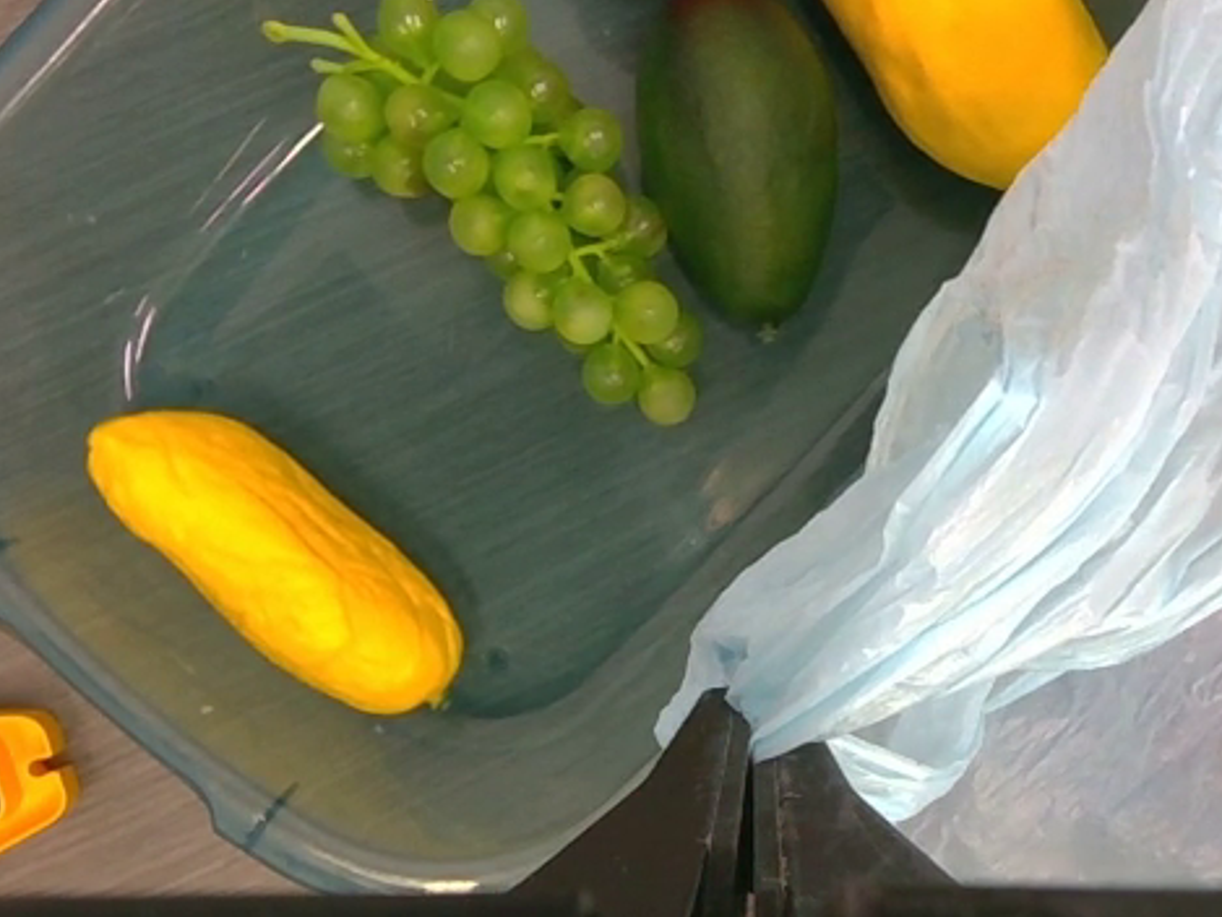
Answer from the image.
### If the yellow fruit at (285, 561) and the dark green fruit at (730, 84) were both pushed leftward across the camera's view, which of the yellow fruit at (285, 561) or the dark green fruit at (730, 84) would be in the lead?
A) the dark green fruit B) the yellow fruit
B) the yellow fruit

### If a tool must reach the yellow fruit at (285, 561) from the side facing the dark green fruit at (730, 84), is that right or left, from the camera's view?
A) right B) left
A) right

### In a Cartesian frame with y pointing up over the image, would subtracting the y of the dark green fruit at (730, 84) from the y of the yellow fruit at (285, 561) give a positive or negative number?
A) positive B) negative
B) negative

